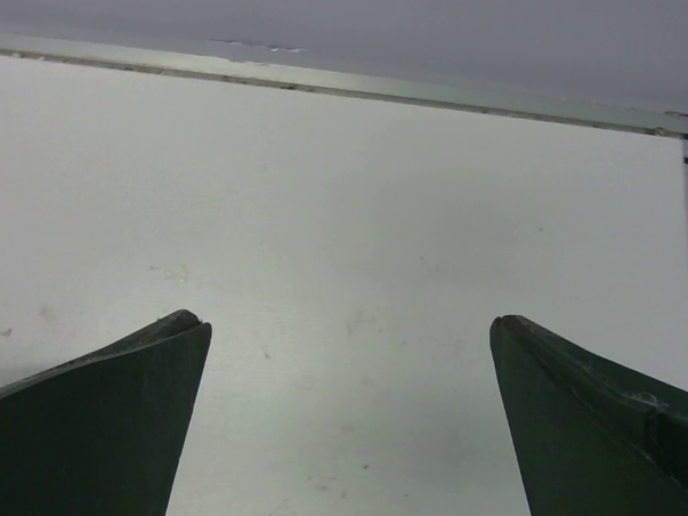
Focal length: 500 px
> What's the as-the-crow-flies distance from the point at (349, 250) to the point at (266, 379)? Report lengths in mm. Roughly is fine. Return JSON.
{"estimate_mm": 144}
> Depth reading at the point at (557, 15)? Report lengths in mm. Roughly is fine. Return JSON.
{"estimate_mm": 423}
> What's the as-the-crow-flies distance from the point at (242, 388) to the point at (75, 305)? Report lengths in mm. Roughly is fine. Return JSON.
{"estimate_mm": 174}
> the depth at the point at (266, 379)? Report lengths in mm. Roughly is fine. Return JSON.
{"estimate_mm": 453}
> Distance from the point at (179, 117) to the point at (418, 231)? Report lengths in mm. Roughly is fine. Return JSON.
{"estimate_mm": 271}
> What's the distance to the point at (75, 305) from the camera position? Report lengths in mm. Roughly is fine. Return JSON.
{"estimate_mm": 464}
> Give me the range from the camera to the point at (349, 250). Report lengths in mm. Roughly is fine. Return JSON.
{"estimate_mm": 484}
